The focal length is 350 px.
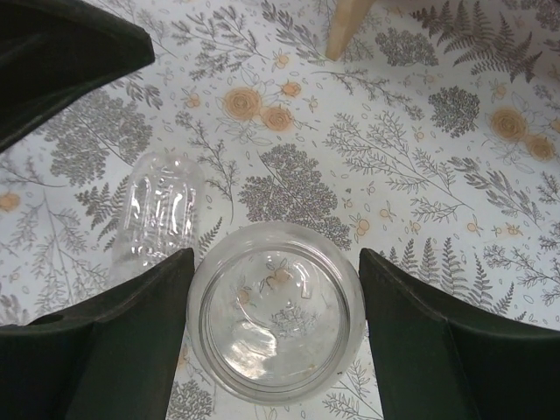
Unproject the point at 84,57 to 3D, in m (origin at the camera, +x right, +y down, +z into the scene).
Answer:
(-0.063, -0.050, 0.109)

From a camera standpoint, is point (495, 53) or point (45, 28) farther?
point (495, 53)

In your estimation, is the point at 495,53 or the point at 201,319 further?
the point at 495,53

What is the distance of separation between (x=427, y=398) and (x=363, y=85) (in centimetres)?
35.2

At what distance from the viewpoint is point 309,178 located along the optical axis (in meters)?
0.346

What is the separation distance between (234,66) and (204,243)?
0.198m

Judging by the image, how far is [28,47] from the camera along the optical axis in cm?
9.7

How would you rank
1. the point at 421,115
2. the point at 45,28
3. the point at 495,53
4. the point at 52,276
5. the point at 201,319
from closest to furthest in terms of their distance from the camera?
the point at 45,28 → the point at 201,319 → the point at 52,276 → the point at 421,115 → the point at 495,53

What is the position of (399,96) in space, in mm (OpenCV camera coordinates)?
(130, -128, 373)

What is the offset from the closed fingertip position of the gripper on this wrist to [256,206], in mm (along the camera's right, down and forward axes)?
(-22, -26, 187)

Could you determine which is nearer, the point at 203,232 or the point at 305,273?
the point at 305,273

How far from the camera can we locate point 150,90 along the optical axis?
0.364m

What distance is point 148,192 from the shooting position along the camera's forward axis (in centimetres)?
33.5

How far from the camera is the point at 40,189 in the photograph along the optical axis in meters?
0.333

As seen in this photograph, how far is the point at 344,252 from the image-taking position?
32.7 centimetres

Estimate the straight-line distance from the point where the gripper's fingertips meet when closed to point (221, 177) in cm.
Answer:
20.9

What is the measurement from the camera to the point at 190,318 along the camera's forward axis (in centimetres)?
13.3

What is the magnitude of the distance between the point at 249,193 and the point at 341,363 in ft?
0.744

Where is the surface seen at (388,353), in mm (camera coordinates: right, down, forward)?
(34, 45, 109)

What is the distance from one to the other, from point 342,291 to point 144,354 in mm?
75

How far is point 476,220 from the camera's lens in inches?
13.39

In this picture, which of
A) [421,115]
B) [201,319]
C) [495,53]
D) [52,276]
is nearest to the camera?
[201,319]

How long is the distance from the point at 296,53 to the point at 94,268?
0.305 meters

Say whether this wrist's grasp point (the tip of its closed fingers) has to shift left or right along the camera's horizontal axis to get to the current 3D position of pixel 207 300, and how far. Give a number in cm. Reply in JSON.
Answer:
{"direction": "left", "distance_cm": 2.7}

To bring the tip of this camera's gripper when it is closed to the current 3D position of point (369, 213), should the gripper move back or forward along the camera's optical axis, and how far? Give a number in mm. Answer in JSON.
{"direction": "forward", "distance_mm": 189}

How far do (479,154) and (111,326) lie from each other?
1.265 ft

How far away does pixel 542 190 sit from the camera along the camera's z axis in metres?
0.351
